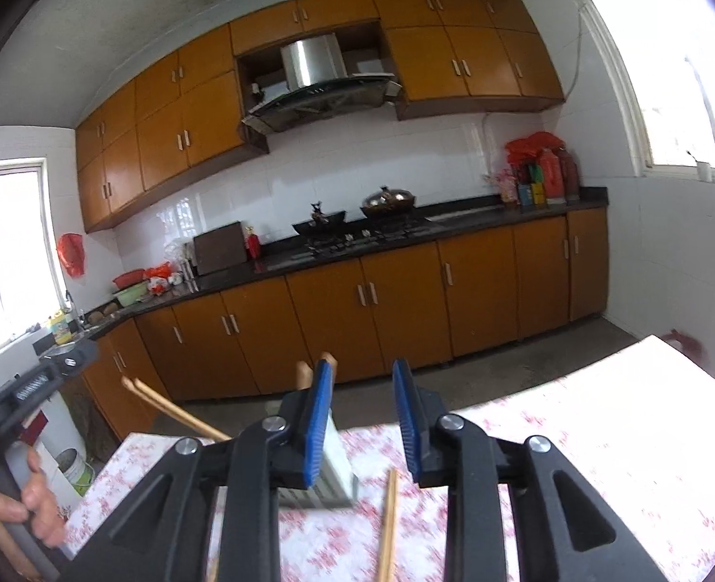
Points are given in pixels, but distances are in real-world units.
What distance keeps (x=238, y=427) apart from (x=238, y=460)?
5.560 feet

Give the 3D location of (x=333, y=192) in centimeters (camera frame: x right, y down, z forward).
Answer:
(-16.1, -65.2, 185.4)

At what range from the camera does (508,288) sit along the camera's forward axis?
1.419 meters

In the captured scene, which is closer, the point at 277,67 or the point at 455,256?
the point at 455,256

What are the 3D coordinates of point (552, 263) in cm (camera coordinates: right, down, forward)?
(108.6, -15.9, 136.6)

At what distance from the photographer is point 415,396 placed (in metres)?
0.091

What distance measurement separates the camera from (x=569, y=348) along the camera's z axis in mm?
1354

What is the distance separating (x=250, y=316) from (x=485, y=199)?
5.480 ft

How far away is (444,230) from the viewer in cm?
137.1

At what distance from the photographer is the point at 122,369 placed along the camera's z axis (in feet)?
4.305

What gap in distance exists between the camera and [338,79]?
122.1cm

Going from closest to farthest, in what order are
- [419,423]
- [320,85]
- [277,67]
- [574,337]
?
1. [419,423]
2. [320,85]
3. [574,337]
4. [277,67]

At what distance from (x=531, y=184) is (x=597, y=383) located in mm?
1675

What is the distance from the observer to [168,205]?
1.897 metres

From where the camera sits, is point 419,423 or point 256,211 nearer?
point 419,423

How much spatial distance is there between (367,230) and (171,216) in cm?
157.3

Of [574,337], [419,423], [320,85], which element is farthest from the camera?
[574,337]

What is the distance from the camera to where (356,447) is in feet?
1.321

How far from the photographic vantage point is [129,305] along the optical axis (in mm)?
1758

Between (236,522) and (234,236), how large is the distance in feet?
6.797

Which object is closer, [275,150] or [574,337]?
[574,337]

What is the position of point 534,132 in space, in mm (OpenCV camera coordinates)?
(1322, -1201, 1667)

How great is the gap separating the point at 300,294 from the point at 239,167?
1.106m
